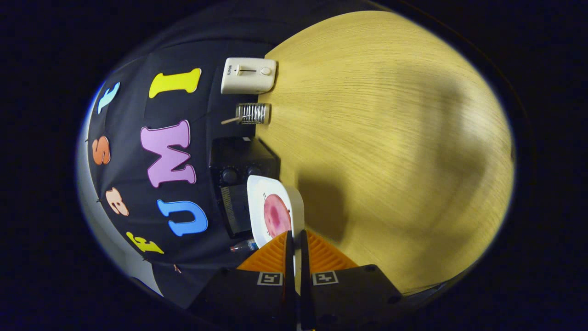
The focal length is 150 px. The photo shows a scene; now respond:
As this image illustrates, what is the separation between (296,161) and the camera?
1.170 feet

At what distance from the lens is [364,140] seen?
188mm

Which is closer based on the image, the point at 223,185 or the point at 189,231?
the point at 223,185

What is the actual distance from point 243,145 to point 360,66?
1.363 feet

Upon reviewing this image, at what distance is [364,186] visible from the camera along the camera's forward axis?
199 mm

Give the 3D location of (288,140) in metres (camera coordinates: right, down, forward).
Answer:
(-0.023, -0.090, 0.371)

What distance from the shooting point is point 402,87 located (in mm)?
114

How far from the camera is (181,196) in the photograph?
632 millimetres

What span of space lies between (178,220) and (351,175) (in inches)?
38.08

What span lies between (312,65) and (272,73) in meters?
0.18

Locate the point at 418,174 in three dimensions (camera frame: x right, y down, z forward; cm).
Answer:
(13.2, 0.3, 12.6)

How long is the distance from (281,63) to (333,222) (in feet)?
1.63

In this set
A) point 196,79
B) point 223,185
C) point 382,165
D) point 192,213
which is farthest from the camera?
point 192,213

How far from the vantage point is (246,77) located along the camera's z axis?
341 mm

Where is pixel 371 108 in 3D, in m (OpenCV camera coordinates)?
(0.096, -0.094, 0.164)

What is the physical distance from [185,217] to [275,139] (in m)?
0.77

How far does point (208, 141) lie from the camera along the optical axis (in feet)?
2.05

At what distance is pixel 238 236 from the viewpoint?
18.52 inches

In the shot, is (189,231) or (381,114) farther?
(189,231)

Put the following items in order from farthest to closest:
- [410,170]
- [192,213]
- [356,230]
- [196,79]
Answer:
[192,213] → [196,79] → [356,230] → [410,170]

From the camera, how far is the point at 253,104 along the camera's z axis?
0.43 m

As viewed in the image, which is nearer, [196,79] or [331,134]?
[331,134]

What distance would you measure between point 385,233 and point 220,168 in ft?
1.22
